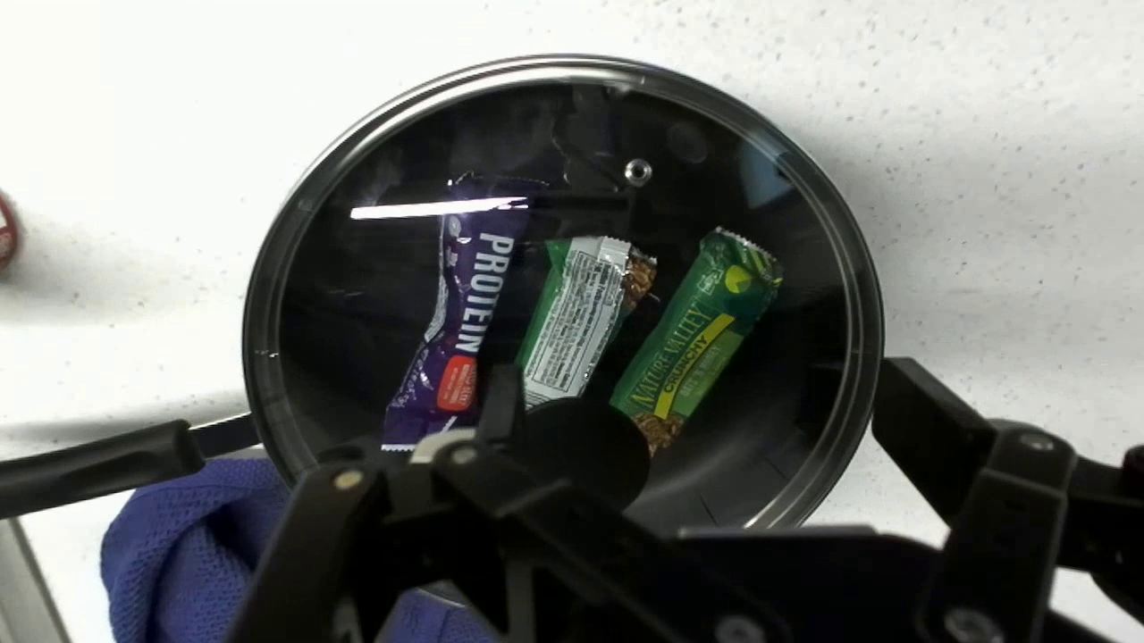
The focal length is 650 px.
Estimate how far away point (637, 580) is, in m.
0.077
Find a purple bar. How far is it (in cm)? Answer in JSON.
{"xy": [458, 321], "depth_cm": 30.7}
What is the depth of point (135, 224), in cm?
31.7
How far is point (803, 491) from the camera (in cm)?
32.6
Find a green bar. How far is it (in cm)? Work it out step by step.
Pixel: (702, 331)
Opposite edges: (649, 420), (753, 244)
Size in pixels = sqrt((753 - 649)**2 + (420 - 244)**2) = 204 px
Actual size ~ 10.4 cm
Depth = focal length * actual size / size in pixels = 650 * 10.4 / 204 = 33.1 cm
